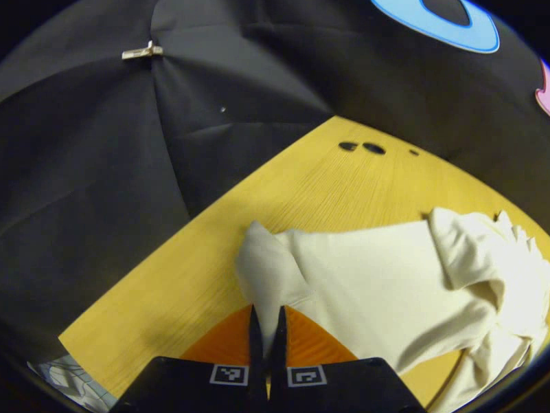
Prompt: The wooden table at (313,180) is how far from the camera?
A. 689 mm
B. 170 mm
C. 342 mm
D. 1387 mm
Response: C

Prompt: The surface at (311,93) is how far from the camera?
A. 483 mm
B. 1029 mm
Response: A

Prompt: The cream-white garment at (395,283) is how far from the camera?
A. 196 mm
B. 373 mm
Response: A

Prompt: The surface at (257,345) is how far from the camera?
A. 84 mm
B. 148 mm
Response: A

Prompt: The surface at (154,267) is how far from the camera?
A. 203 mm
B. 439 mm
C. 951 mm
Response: A

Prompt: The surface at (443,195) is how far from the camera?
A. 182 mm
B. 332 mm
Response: B

